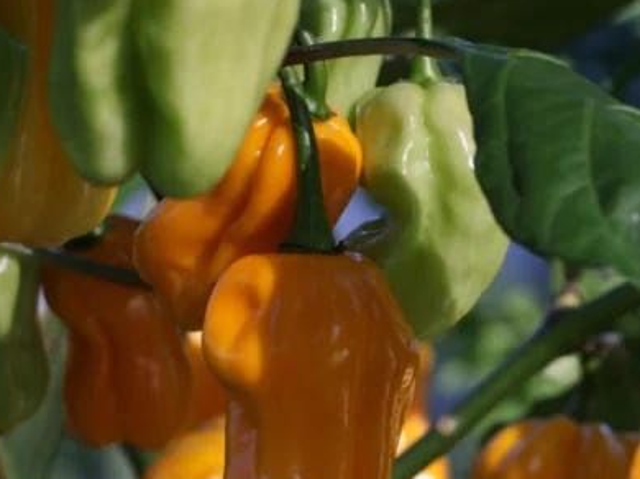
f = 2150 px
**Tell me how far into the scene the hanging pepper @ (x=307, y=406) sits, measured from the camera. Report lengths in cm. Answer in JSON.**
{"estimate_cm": 30.4}

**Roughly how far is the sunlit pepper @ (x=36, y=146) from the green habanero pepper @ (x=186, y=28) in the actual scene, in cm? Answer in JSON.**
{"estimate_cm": 4.1}

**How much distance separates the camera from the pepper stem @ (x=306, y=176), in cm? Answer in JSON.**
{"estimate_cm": 30.8}

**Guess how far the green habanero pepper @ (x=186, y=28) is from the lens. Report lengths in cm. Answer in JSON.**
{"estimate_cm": 25.3}

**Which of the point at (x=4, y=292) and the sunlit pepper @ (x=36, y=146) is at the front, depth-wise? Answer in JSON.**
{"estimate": "sunlit pepper @ (x=36, y=146)"}

